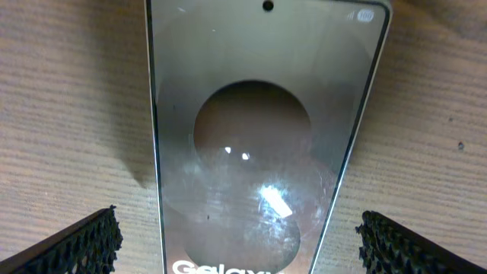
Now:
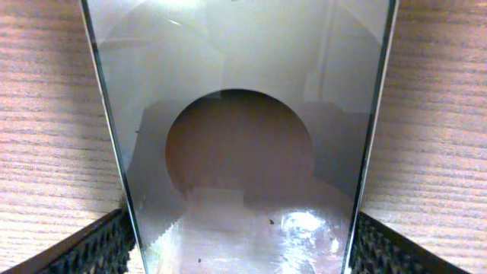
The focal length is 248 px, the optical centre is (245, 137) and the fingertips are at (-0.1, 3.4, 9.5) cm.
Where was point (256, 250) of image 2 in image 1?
[256, 212]
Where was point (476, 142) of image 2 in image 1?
[426, 141]
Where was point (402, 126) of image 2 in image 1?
[374, 123]
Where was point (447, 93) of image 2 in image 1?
[409, 101]
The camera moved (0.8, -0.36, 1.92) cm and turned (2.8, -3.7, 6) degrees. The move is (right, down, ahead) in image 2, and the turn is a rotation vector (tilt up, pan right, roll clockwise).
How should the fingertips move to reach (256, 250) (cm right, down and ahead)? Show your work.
Same point in image 1: (256, 212)
Lens distortion: small
With the camera's turn undone = (256, 212) rotated by (-2.8, 3.7, -6) degrees = (281, 223)
Shift in y = 223 − 250 = -27 px
Pixels from centre = 223 − 137 = 86 px
Depth = (focal length × move down − pixels from centre × move ahead) / shift = (248 × (-0.36) − 86 × 1.92) / (-27) = (-89.28 − 165.12) / (-27) = -254.4 / (-27) = 9.4 cm
Right of the camera = (x − centre x) × depth / focal length = (256 − 245) × 9.4 / 248 = 0.4 cm
Down from the camera = (y − centre y) × depth / focal length = (250 − 137) × 9.4 / 248 = 4.3 cm
From the fingertips = (right, down, depth) − fingertips = (0.4, 4.3, 9.4) − (-0.1, 3.4, 9.5) = (0.5, 0.9, -0.1) cm
Between the fingers? yes
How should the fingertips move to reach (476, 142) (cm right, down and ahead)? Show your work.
Same point in image 1: (426, 141)
Lens distortion: small
With the camera's turn undone = (426, 141) rotated by (-2.8, 3.7, -6) degrees = (452, 133)
Shift in x = 452 − 476 = -24 px
Pixels from centre = 452 − 245 = 207 px
Depth = (focal length × move right − pixels from centre × move ahead) / shift = (248 × 0.8 − 207 × 1.92) / (-24) = (198.4 − 397.44) / (-24) = -199.04 / (-24) = 8.3 cm
Right of the camera = (x − centre x) × depth / focal length = (476 − 245) × 8.3 / 248 = 7.7 cm
Down from the camera = (y − centre y) × depth / focal length = (142 − 137) × 8.3 / 248 = 0.2 cm
From the fingertips = (right, down, depth) − fingertips = (7.7, 0.2, 8.3) − (-0.1, 3.4, 9.5) = (7.8, -3.2, -1.2) cm
Between the fingers? no
